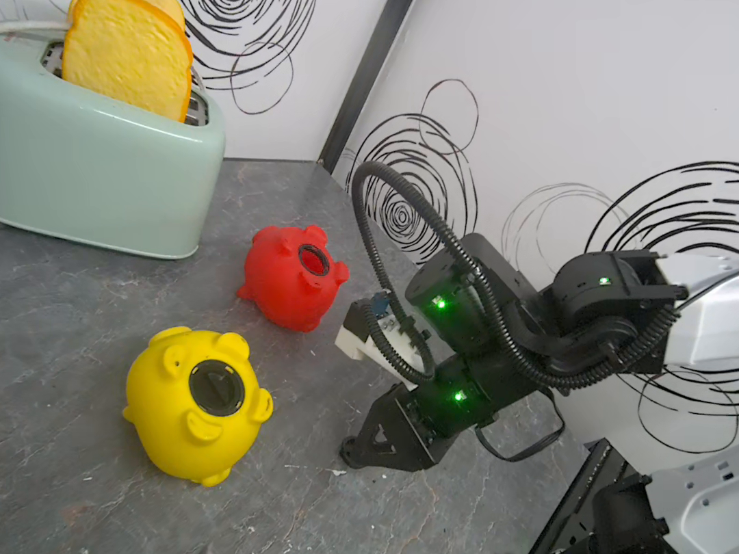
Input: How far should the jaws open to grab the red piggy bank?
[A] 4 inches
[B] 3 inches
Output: [A] 4 inches
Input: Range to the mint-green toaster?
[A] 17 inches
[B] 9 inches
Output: [A] 17 inches
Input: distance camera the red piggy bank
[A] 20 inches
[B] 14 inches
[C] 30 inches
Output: [A] 20 inches
